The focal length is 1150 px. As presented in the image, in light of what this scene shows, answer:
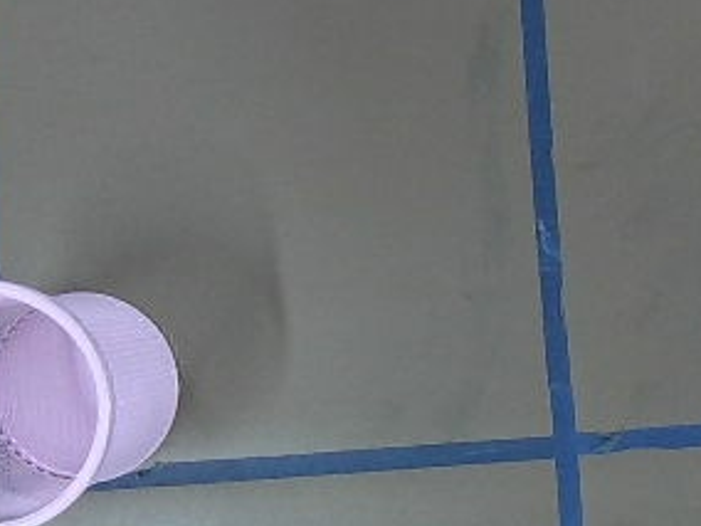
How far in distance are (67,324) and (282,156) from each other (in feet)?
0.44

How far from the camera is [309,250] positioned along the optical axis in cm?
50.6

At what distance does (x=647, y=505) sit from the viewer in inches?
19.01

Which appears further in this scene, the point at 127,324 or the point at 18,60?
the point at 18,60

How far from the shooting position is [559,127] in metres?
0.49

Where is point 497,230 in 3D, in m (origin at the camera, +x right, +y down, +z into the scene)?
(0.064, -0.014, 0.496)

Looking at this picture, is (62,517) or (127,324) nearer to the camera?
(127,324)

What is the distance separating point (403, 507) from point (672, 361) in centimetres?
13.3

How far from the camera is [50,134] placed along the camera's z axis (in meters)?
0.52

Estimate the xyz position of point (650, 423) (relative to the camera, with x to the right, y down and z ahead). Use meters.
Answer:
(0.129, 0.069, 0.484)

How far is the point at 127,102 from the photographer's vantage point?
519 mm

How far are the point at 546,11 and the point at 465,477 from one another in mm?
206

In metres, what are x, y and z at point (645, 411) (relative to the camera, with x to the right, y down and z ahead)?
(0.127, 0.064, 0.485)

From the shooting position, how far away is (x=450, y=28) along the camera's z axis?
0.50 m

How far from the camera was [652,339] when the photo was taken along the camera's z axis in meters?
0.48

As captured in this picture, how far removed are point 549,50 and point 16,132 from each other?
0.23 metres

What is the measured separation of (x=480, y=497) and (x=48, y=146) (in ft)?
0.79

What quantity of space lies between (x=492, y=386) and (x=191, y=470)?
13.6 centimetres

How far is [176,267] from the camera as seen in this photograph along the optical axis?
0.51m

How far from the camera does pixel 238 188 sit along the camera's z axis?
51.1cm
